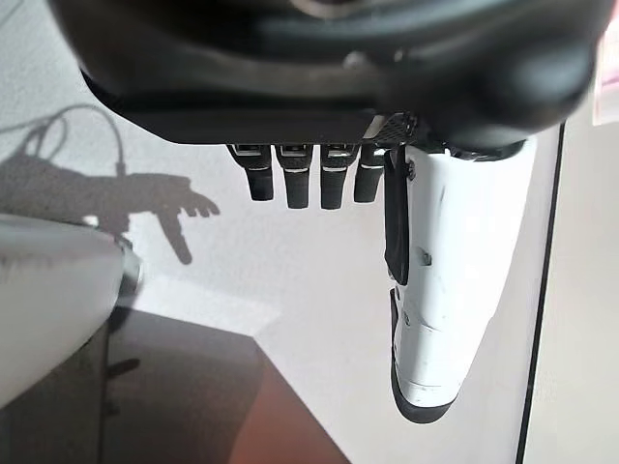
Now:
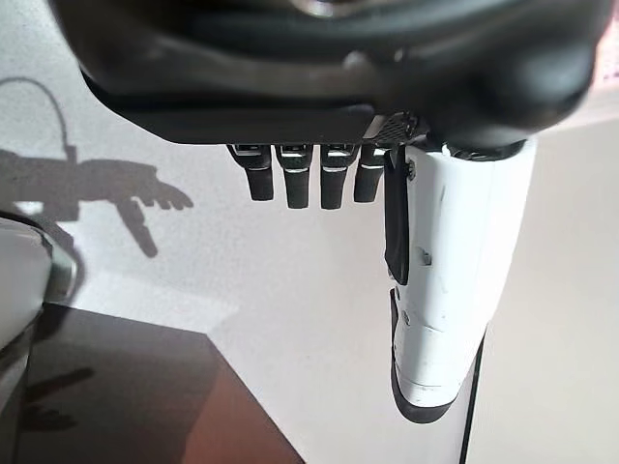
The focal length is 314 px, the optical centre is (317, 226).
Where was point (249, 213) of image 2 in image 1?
[289, 220]
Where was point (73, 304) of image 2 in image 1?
[138, 306]
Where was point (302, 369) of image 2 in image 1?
[345, 374]
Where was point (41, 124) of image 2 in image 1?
[109, 146]
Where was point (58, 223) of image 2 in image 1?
[123, 234]
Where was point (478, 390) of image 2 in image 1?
[535, 404]
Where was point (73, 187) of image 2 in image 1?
[135, 201]
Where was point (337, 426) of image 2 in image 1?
[381, 434]
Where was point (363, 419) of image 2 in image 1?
[408, 428]
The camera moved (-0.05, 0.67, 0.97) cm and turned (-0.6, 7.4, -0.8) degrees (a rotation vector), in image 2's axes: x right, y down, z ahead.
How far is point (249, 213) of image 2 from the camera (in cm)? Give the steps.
Match in image 1: (289, 220)
Lens distortion: small
Corrected for the turn = (289, 220) rotated by (0.6, -7.4, 0.8) degrees = (248, 216)
Disparity in y = 216 - 213 = 3 px, too small to triangulate
Depth by eye: about 70.4 cm
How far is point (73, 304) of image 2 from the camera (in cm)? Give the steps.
Match in image 1: (138, 306)
Lens distortion: small
Corrected for the turn = (138, 306) rotated by (0.6, -7.4, 0.8) degrees = (79, 306)
Disparity in x = 79 - 73 = 6 px, too small to triangulate
Depth by eye: about 48.5 cm
